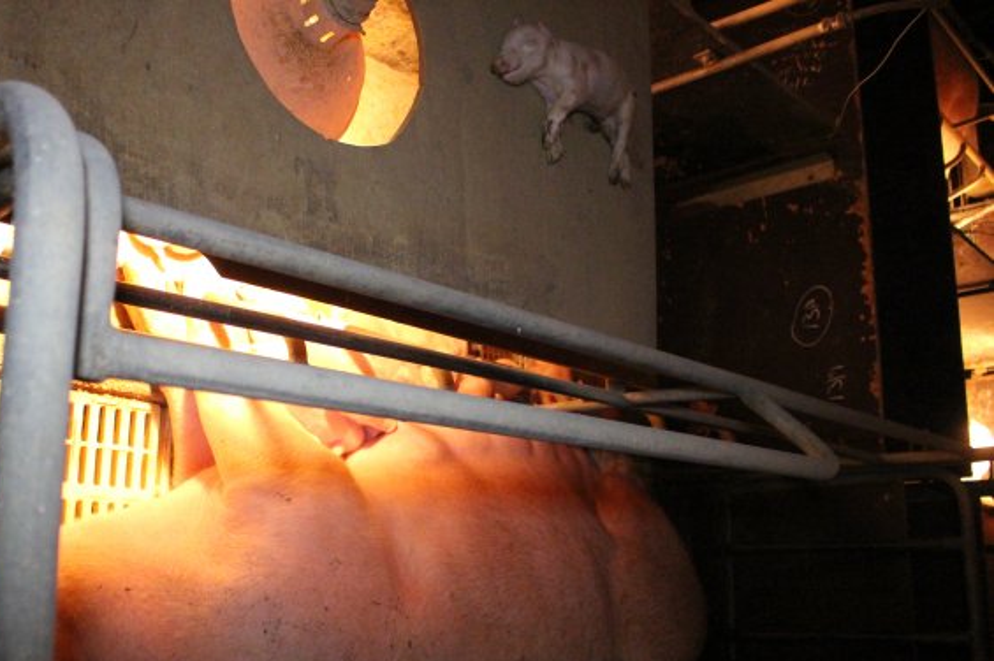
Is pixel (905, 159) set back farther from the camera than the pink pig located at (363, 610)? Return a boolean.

true

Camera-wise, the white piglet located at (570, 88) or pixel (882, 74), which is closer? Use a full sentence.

Of the white piglet located at (570, 88) and pixel (882, 74), nearest the camera position is the white piglet located at (570, 88).

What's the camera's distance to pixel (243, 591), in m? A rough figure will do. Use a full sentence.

The camera sees pixel (243, 591) at a depth of 1.68m.

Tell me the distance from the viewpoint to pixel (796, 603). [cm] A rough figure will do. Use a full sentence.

Seen from the camera, pixel (796, 603) lies at a depth of 265cm.

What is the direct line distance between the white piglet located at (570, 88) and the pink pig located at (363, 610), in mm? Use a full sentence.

The white piglet located at (570, 88) and the pink pig located at (363, 610) are 924mm apart.

